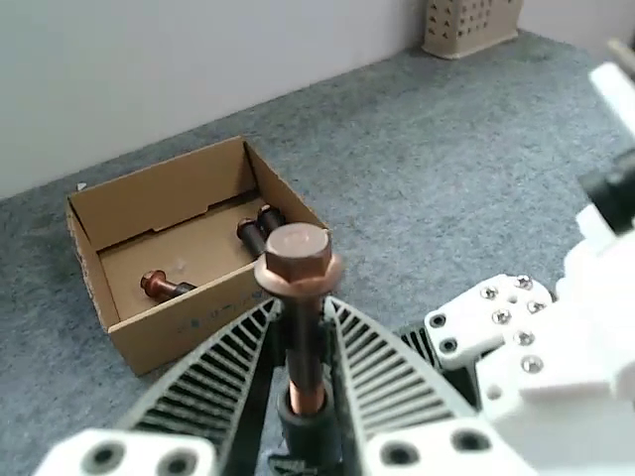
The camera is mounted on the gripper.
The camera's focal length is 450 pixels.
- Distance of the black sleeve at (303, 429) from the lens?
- Around 13.3 cm.
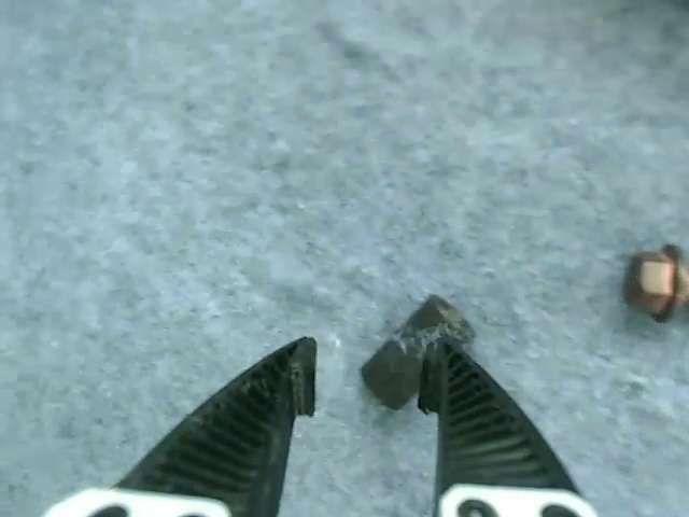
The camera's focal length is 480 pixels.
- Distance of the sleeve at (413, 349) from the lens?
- Around 14.2 cm.
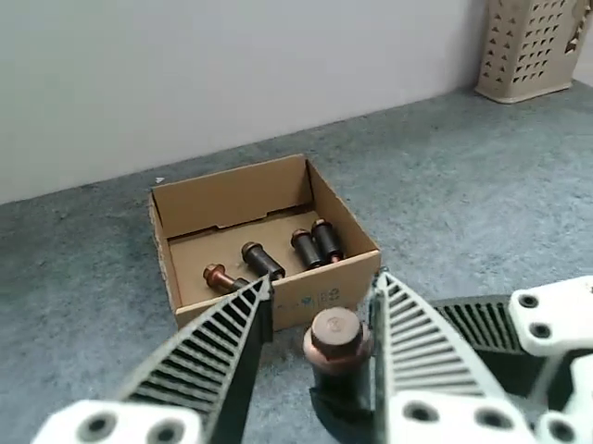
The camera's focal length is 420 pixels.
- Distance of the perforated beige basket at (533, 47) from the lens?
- Around 58.9 cm.
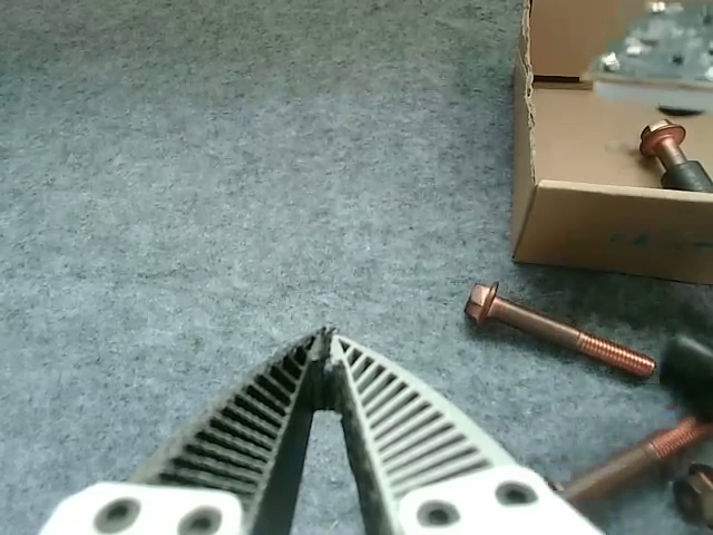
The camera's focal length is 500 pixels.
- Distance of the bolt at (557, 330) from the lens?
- Around 20.4 cm.
